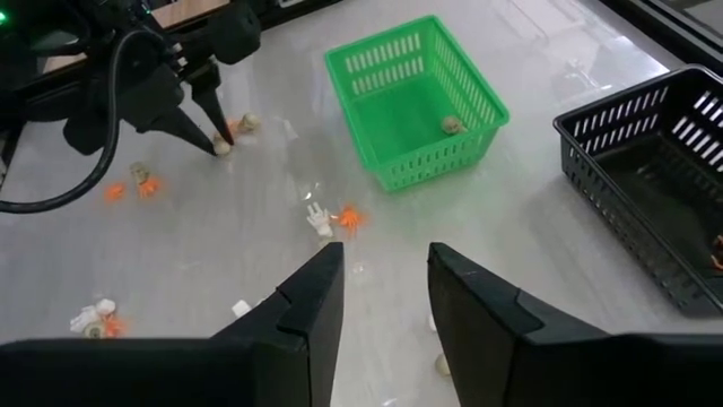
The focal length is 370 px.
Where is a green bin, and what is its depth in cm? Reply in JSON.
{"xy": [408, 79], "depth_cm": 38.1}
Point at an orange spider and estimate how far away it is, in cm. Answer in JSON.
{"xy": [350, 219], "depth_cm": 31.2}
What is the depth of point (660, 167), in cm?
27.7
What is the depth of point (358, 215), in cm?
31.5
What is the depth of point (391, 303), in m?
0.27
